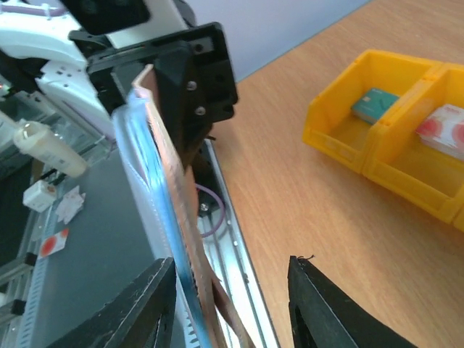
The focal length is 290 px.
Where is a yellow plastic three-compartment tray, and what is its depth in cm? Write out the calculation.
Position in the image: (386, 151)
Edges: (377, 183), (445, 63)
Size in pixels = √((445 - 377)² + (183 - 63)²) = 138 px
Physical size ≈ 18.4 cm
Depth = focal length · physical size / size in pixels = 290 · 18.4 / 138 = 38.7 cm
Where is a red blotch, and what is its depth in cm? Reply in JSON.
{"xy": [48, 244], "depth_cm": 69.3}
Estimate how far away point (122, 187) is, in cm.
68.9
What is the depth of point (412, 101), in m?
0.369
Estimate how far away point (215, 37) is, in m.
0.193
